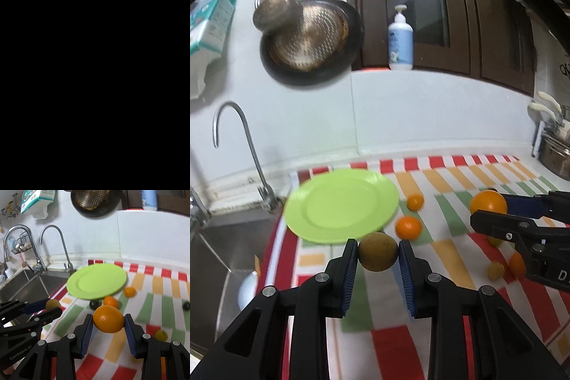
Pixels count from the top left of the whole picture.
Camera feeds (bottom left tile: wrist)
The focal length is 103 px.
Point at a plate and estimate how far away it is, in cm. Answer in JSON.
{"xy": [97, 281], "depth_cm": 37.0}
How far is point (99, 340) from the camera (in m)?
0.202
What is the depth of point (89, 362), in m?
0.165
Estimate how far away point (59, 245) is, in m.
0.518
